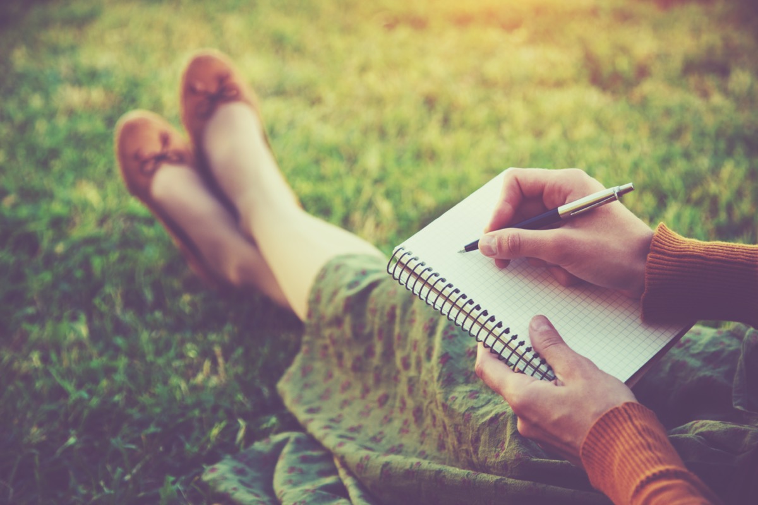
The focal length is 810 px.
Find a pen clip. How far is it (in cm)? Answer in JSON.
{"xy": [597, 203], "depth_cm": 56.4}
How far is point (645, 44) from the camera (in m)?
1.32
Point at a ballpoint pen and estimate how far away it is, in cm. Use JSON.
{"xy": [567, 209], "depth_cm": 56.9}
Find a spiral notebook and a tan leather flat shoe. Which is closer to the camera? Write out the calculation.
Spiral notebook: at (523, 298), depth ≈ 57.3 cm
Tan leather flat shoe: at (143, 166), depth ≈ 97.2 cm
Comparison: 57.3 < 97.2
Answer: spiral notebook
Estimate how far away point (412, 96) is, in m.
1.24
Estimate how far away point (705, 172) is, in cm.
102.0
